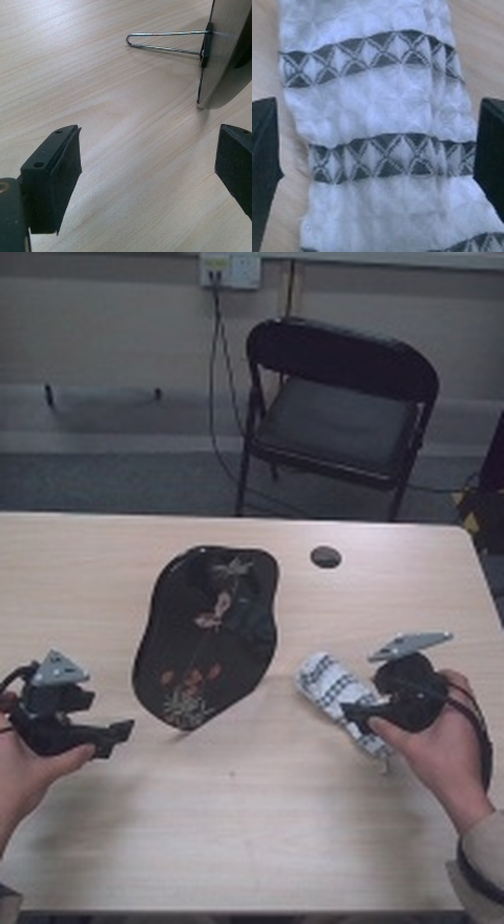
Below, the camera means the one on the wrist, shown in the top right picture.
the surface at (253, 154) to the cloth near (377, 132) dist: 3in
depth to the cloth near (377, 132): 5in
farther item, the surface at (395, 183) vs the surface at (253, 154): the surface at (395, 183)
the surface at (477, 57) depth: 7in
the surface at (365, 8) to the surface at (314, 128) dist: 2in
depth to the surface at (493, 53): 7in
